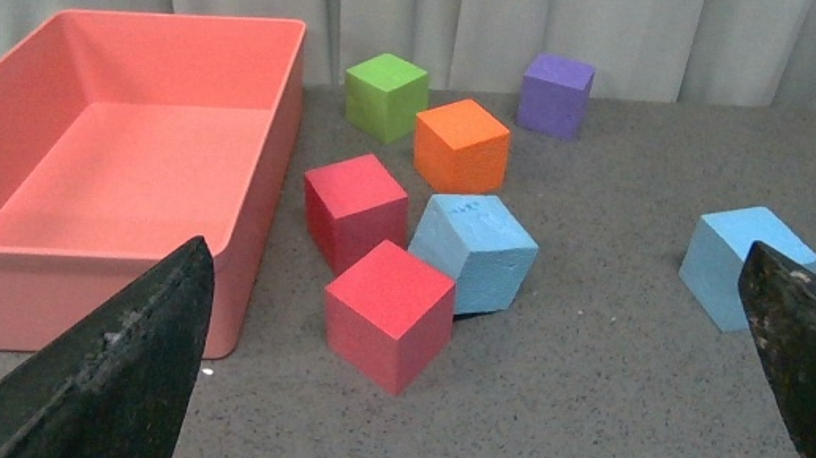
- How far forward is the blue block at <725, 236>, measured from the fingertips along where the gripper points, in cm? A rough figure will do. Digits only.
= 27
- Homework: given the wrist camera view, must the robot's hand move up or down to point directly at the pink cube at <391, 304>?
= down
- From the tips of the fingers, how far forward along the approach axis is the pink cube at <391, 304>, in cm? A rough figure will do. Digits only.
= 20
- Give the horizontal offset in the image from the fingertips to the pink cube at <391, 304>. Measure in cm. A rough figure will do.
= left 2
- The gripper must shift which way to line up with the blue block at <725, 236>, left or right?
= right
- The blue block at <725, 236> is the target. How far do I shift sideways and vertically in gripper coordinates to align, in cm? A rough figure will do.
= right 21 and down 20
